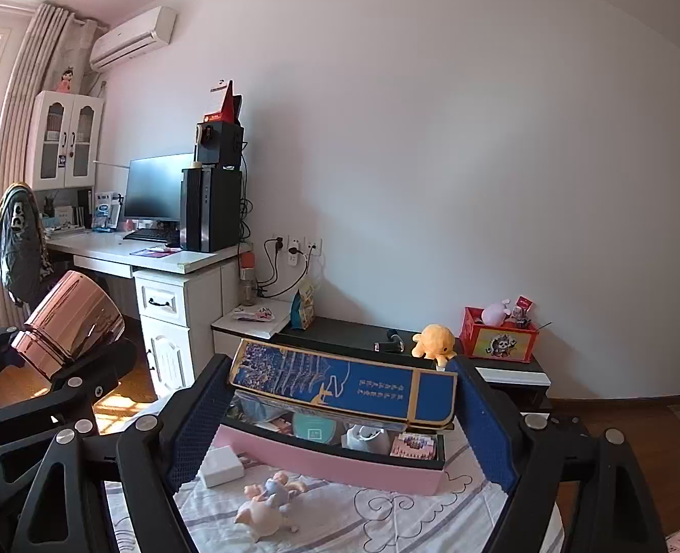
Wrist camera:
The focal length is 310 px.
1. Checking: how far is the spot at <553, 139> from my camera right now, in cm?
About 116.7 cm
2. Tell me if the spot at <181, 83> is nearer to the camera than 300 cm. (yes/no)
Yes
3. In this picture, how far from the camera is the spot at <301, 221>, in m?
About 1.505 m
